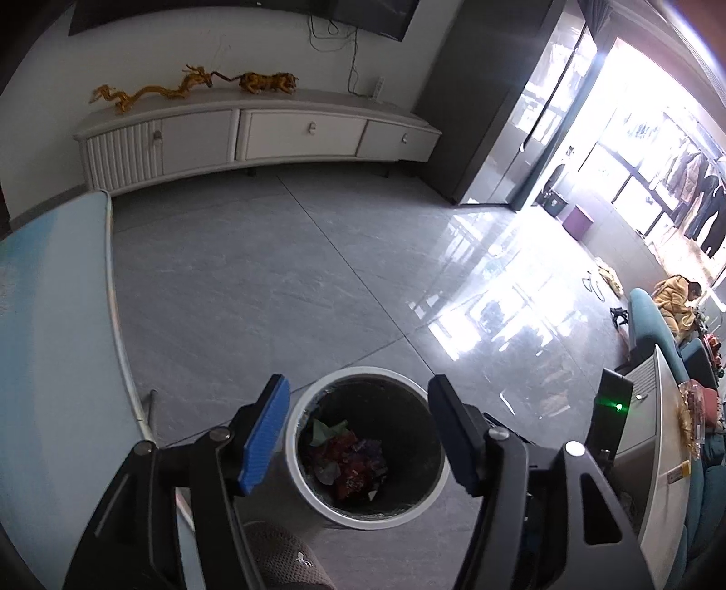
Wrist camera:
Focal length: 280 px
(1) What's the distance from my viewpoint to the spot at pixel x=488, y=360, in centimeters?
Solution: Estimated at 90.4 centimeters.
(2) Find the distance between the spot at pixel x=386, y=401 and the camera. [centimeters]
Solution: Roughly 45.7 centimeters from the viewpoint.
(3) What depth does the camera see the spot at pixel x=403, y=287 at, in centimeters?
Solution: Somewhere near 98.3 centimeters.
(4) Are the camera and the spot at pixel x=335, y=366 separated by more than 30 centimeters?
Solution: Yes.
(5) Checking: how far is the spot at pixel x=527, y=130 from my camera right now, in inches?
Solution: It's about 50.1 inches away.
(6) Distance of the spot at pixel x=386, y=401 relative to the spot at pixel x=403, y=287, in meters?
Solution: 0.584 meters
